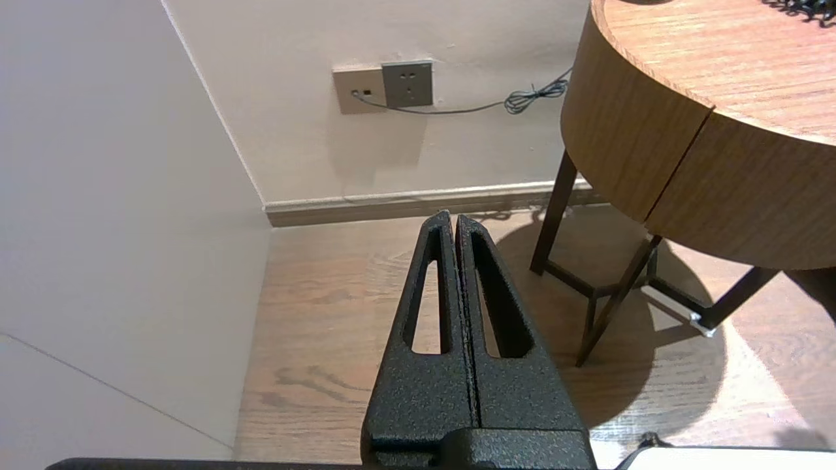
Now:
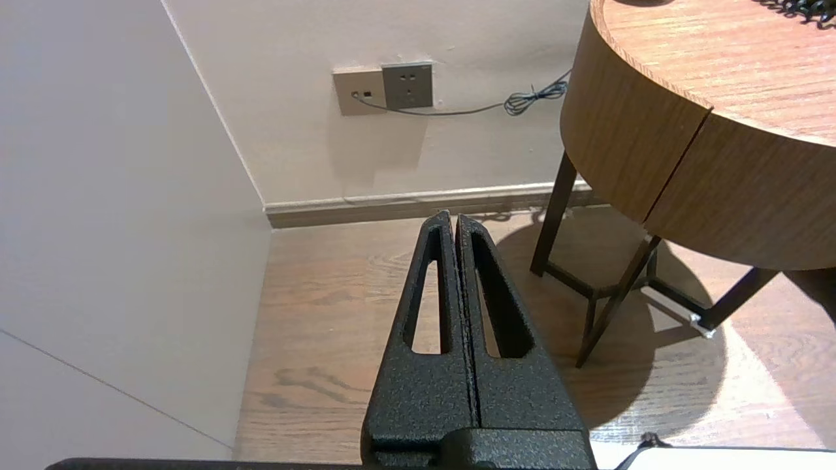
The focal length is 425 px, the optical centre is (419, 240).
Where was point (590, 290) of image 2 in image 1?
[590, 289]
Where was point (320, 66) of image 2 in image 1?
[320, 64]
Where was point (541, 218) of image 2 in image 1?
[541, 217]
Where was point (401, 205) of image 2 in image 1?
[401, 204]
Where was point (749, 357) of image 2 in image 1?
[749, 356]
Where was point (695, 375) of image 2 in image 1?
[695, 374]
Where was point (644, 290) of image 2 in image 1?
[644, 289]
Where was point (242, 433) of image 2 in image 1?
[242, 432]
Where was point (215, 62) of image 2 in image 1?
[214, 61]
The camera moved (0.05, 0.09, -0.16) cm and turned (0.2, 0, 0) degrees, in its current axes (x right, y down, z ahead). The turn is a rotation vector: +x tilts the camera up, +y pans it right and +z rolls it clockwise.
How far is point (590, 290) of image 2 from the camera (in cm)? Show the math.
In image 1: (590, 289)
Lens distortion: small
With the camera's turn undone = (590, 289) rotated by (-0.2, 0, 0) degrees = (590, 291)
Disparity in y = 291 − 290 = 1 px, too small to triangulate
Depth ≈ 85.5 cm
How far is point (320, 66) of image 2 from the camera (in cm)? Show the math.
In image 1: (320, 64)
Lens distortion: small
With the camera's turn undone = (320, 64) rotated by (-0.2, 0, 0) degrees = (320, 66)
Disparity in x = 320 − 320 = 0 px, too small to triangulate
Depth ≈ 70.6 cm
